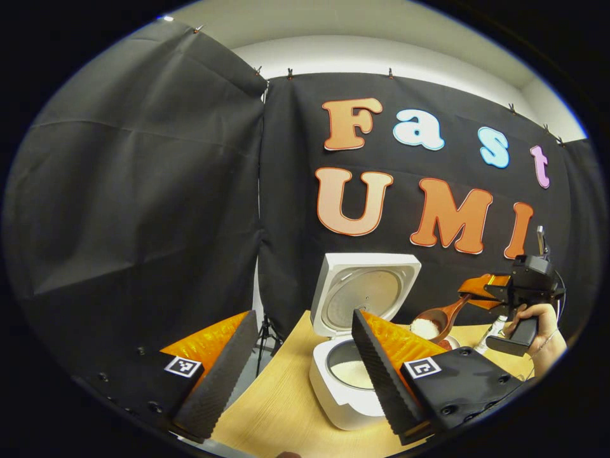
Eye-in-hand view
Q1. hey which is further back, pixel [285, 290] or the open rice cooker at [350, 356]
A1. Pixel [285, 290]

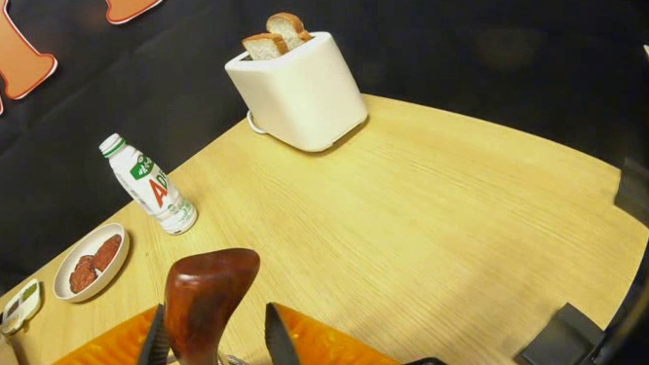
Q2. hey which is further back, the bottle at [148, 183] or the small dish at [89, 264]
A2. The small dish

